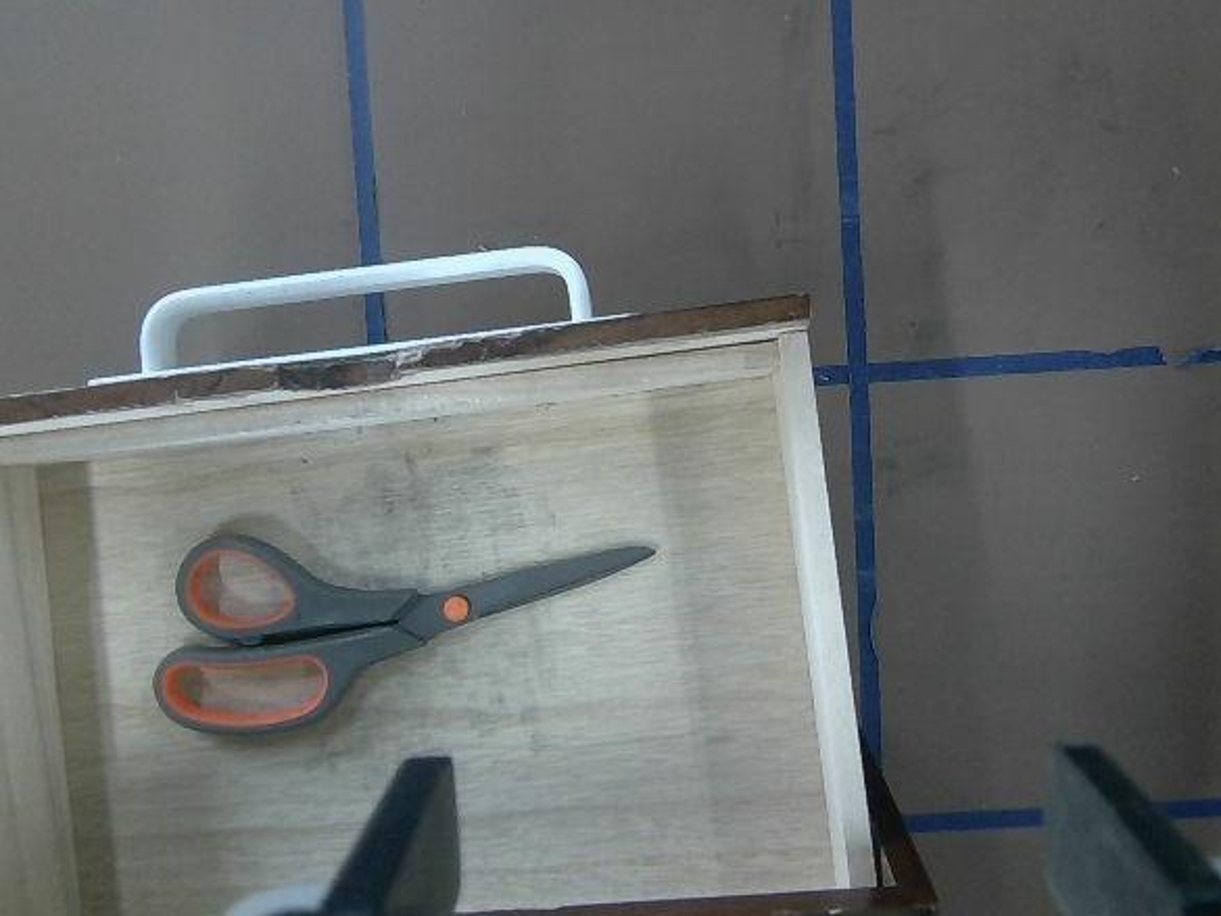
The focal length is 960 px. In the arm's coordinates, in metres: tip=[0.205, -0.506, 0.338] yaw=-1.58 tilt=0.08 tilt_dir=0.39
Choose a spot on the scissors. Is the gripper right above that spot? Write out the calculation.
Scissors: at (303, 635)
Spot straight below the gripper: (722, 551)
Error right in the picture ~ -0.166 m
Error up in the picture ~ -0.030 m
Picture right, in the arm's axes = (cos(yaw), sin(yaw)) = (cos(-1.58), sin(-1.58)) = (-0.009, -1.000)
Picture up, in the arm's axes = (-sin(yaw), cos(yaw)) = (1.000, -0.009)
Move = error right * picture right + error up * picture up = -0.166 * (-0.009, -1.000) + (-0.030) * (1.000, -0.009) = (-0.029, 0.166) m
Goal = tip + move = (0.205, -0.506) + (-0.029, 0.166) = (0.176, -0.340) m
Length of the move = sqrt((-0.029)**2 + 0.166**2) = 0.169 m
Lined up (within 0.02 m)? 0.169 >= 0.02, so no
